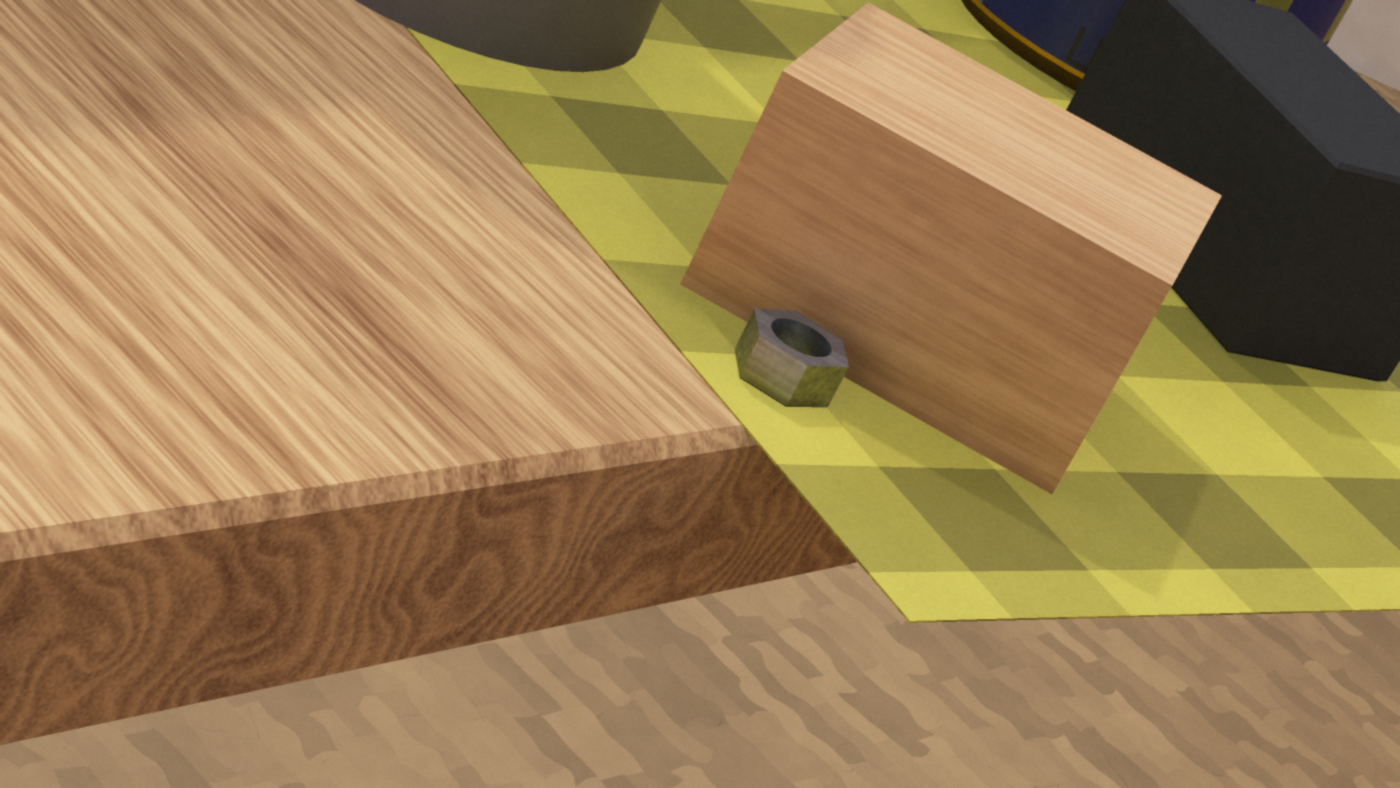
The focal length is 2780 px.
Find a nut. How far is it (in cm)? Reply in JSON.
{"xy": [791, 358], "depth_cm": 35.9}
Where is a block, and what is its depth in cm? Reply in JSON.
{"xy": [951, 239], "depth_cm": 36.5}
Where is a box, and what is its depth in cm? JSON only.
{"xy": [1274, 171], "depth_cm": 43.8}
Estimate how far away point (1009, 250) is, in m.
0.363
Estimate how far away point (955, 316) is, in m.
0.368
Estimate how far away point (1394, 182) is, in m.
0.433
